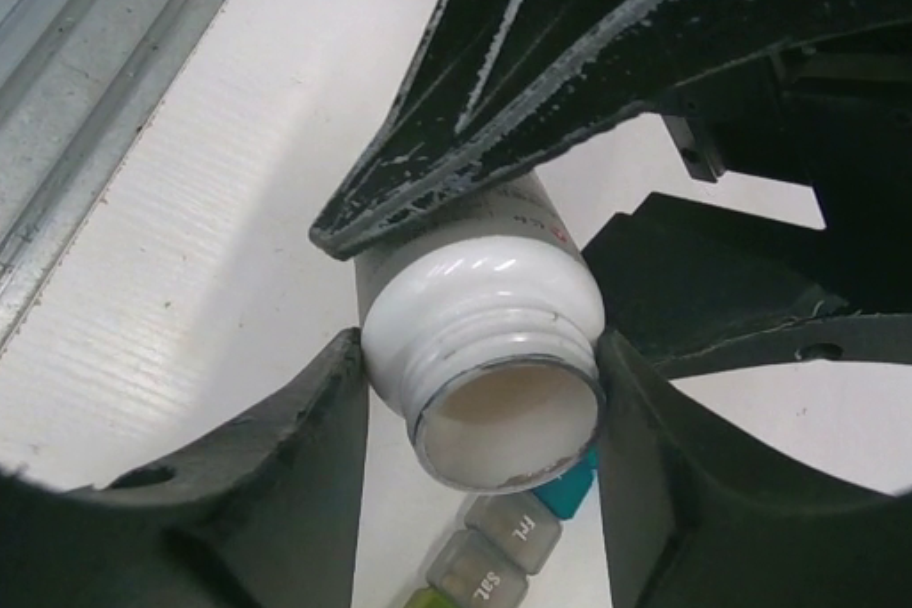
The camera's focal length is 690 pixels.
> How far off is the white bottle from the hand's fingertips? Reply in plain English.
That's about 27 mm.
